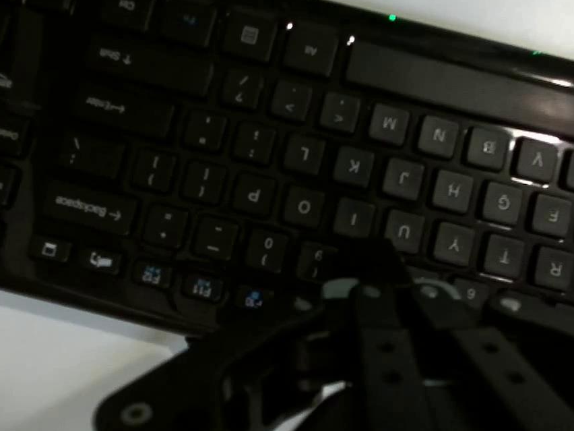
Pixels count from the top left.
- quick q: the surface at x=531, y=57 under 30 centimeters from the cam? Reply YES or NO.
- YES
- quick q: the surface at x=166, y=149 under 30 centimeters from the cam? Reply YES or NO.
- YES
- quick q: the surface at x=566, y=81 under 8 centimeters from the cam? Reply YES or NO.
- NO
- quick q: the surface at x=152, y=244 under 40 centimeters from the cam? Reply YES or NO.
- YES
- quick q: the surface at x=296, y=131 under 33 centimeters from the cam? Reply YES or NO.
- YES
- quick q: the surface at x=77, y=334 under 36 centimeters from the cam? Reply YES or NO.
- YES
